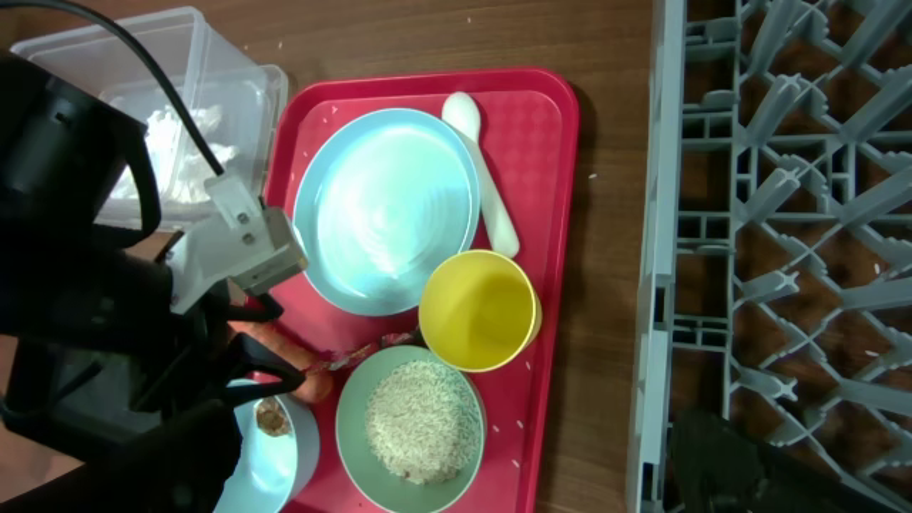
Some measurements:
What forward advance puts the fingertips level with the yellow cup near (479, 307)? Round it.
24 cm.
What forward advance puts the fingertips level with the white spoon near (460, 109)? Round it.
34 cm.
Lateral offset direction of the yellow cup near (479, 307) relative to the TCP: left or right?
Right.
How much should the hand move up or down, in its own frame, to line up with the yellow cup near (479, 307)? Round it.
Down by 12 cm.
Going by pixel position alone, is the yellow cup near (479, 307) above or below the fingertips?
Above.
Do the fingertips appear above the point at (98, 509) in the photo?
Yes.
